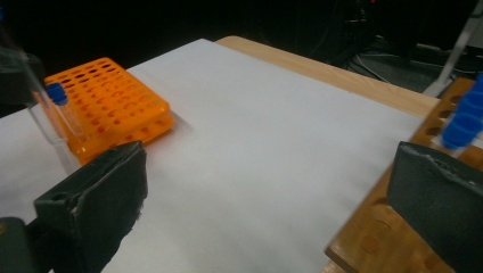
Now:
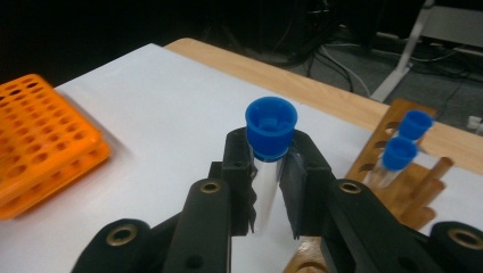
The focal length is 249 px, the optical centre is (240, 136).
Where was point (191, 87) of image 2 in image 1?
[242, 75]
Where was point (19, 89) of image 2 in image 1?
[96, 69]
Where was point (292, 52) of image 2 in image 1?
[326, 61]
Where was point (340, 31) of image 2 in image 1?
[376, 41]
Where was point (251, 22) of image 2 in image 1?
[287, 29]
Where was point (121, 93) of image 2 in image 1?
[177, 79]
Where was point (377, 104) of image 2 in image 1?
[427, 97]
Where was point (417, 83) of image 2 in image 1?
hidden
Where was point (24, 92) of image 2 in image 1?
[100, 71]
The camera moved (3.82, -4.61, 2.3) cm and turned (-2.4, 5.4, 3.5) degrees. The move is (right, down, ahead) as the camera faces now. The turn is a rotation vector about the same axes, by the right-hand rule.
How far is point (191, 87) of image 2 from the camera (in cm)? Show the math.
Match in image 1: (242, 75)
Lens distortion: small
Corrected for the turn = (242, 75) rotated by (2.4, -5.4, -3.5) degrees = (214, 64)
Shift in x = 214 - 191 = 23 px
Pixels from centre = 214 - 240 = -26 px
Depth = (focal length · move right - pixels from centre · move ahead) / shift = (249 · 3.82 - (-26) · 2.3) / 23 = (951.18 - (-59.8)) / 23 = 1010.98 / 23 = 44.0 cm
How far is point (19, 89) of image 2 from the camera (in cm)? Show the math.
Match in image 1: (96, 69)
Lens distortion: small
Corrected for the turn = (96, 69) rotated by (2.4, -5.4, -3.5) degrees = (56, 63)
Shift in x = 56 - 19 = 37 px
Pixels from centre = 56 - 240 = -184 px
Depth = (focal length · move right - pixels from centre · move ahead) / shift = (249 · 3.82 - (-184) · 2.3) / 37 = (951.18 - (-423.2)) / 37 = 1374.38 / 37 = 37.1 cm
